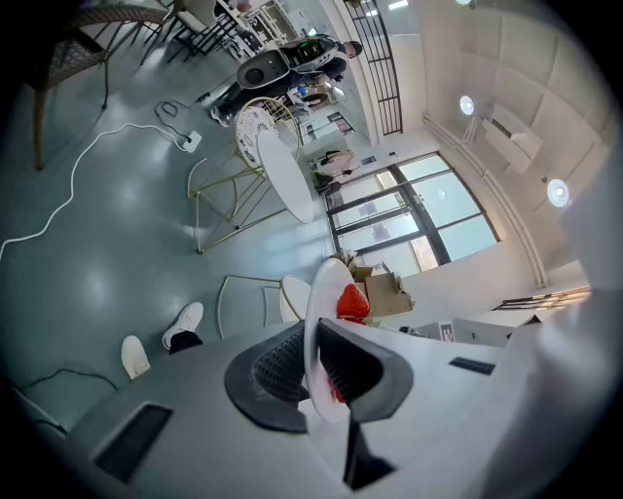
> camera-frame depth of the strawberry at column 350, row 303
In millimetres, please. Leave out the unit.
147
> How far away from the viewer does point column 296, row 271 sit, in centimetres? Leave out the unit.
190
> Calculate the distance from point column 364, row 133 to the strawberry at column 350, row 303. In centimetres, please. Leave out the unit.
639
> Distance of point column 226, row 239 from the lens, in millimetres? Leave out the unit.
961
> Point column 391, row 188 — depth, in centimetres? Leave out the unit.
410
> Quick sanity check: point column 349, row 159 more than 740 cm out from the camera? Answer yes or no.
no
